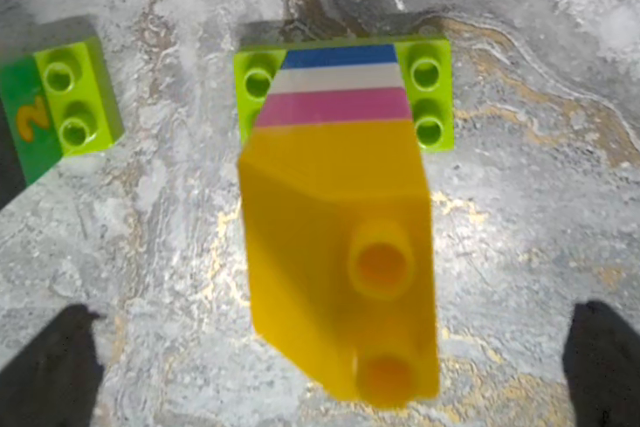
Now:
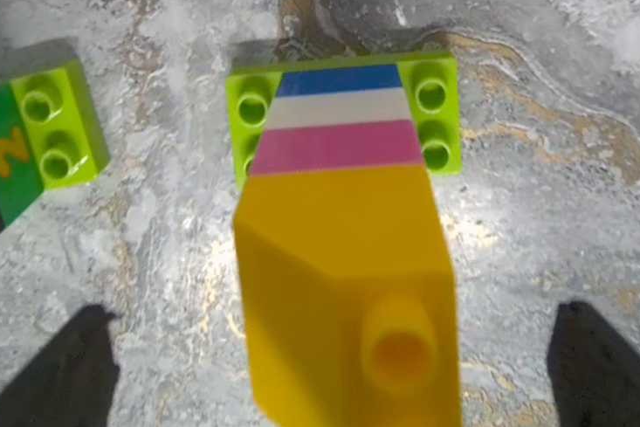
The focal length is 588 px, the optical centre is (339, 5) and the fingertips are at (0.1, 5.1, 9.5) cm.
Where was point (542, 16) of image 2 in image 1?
[532, 3]
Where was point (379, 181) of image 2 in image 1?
[370, 130]
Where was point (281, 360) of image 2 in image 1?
[279, 277]
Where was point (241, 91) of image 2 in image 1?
[248, 67]
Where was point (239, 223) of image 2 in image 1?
[245, 179]
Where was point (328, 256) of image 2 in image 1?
[321, 183]
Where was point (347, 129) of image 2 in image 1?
[344, 94]
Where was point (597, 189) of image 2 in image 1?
[583, 170]
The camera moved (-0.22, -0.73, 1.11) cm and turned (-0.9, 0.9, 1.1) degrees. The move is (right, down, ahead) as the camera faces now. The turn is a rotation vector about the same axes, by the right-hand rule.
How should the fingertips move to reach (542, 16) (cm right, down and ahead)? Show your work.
Same point in image 1: (532, 3)
Lens distortion: small
With the camera's turn undone = (532, 3) rotated by (0.9, -0.9, -1.1) degrees = (522, -10)
Disparity in y = -10 - 16 = -26 px
Pixels from centre = -10 - 5 = -15 px
Depth = (focal length · move down - pixels from centre · move ahead) / disparity = (588 · (-0.73) - (-15) · 1.11) / (-26) = (-429.24 - (-16.65)) / (-26) = -412.59 / (-26) = 15.9 cm
Right of the camera = (x - centre x) · depth / focal length = (542 - 339) · 15.9 / 588 = 5.5 cm
Down from the camera = (y - centre y) · depth / focal length = (16 - 5) · 15.9 / 588 = 0.3 cm
Offset = (right, down, depth) - fingertips = (5.5, 0.3, 15.9) - (0.1, 5.1, 9.5) = (5.4, -4.8, 6.4) cm
Between the fingers? no
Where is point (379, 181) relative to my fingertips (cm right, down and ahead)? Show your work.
Same point in image 1: (370, 130)
Lens distortion: small
With the camera's turn undone = (370, 130) rotated by (0.9, -0.9, -1.1) degrees = (363, 120)
Disparity in y = 120 - 181 = -61 px
Pixels from centre = 120 - 5 = 115 px
Depth = (focal length · move down - pixels from centre · move ahead) / disparity = (588 · (-0.73) - 115 · 1.11) / (-61) = (-429.24 - 127.65) / (-61) = -556.89 / (-61) = 9.1 cm
Right of the camera = (x - centre x) · depth / focal length = (379 - 339) · 9.1 / 588 = 0.6 cm
Down from the camera = (y - centre y) · depth / focal length = (181 - 5) · 9.1 / 588 = 2.7 cm
Offset = (right, down, depth) - fingertips = (0.6, 2.7, 9.1) - (0.1, 5.1, 9.5) = (0.5, -2.4, -0.4) cm
Between the fingers? no
